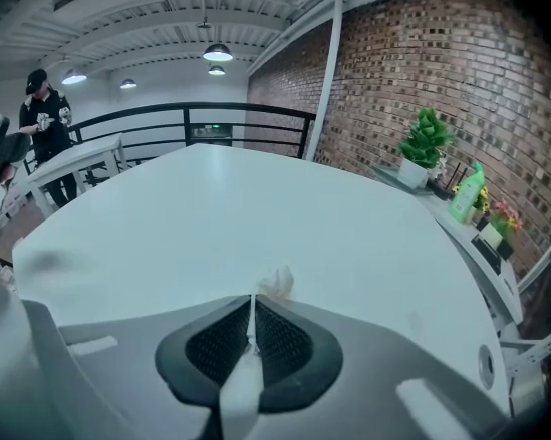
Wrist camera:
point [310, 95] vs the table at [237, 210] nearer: table at [237, 210]
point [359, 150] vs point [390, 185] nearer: point [390, 185]
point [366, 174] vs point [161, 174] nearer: point [161, 174]
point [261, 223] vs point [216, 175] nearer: point [261, 223]
